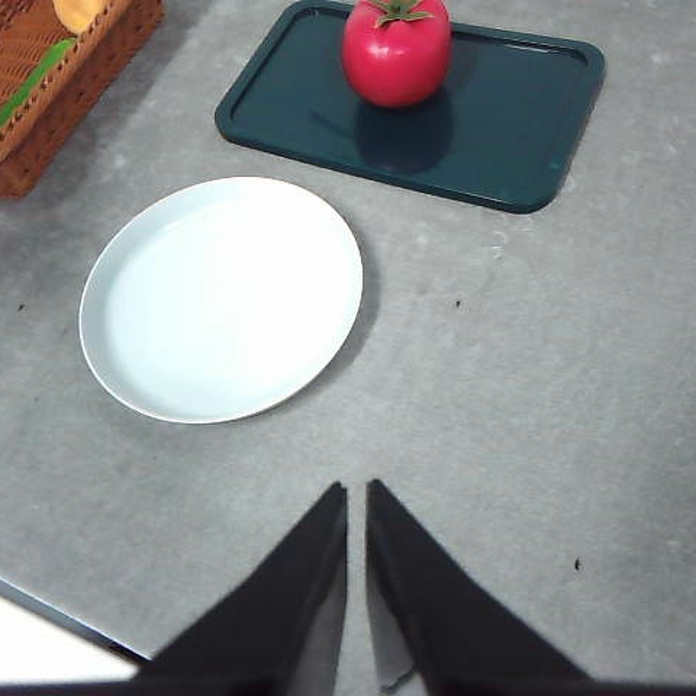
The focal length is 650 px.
Prompt: To put the basket at [9, 73] where the tray at [502, 123] is, should it go right or left in the photo?
Response: right

Prompt: Compared with the plate at [224, 299], which side is the tray at [502, 123] on in the image, left or right?
Response: right

Prompt: In terms of width, is the plate at [224, 299] smaller than 10cm? Write 1 for yes and 0 for no.
Response: 0

Prompt: The plate at [224, 299] doesn't move. Which direction in the frame, up or down, does the tray at [502, 123] have to travel to reach it?
Response: down

